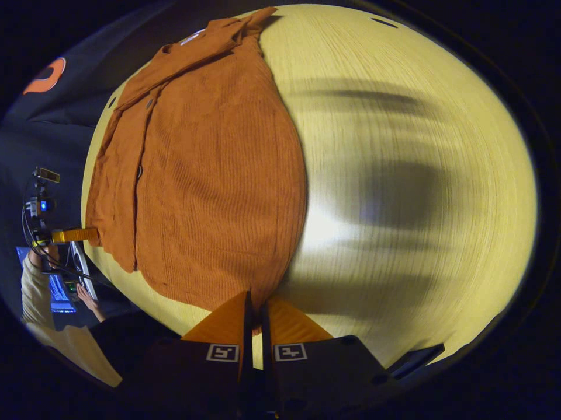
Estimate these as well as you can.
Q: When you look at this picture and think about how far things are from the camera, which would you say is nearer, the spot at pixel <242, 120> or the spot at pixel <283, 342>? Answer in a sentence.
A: Looking at the spot at pixel <242, 120> and the spot at pixel <283, 342>, the camera sits closer to the spot at pixel <283, 342>.
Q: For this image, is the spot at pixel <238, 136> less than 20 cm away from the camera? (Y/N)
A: Y.
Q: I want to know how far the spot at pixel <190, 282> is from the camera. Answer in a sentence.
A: The estimated depth of the spot at pixel <190, 282> from the camera is 15.9 cm.
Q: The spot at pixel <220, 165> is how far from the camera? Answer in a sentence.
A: In this image, the depth of the spot at pixel <220, 165> is roughly 15.3 cm.
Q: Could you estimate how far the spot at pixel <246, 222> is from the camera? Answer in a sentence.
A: The spot at pixel <246, 222> sits 13.8 cm from the camera.
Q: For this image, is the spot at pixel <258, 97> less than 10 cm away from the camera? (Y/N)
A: N.
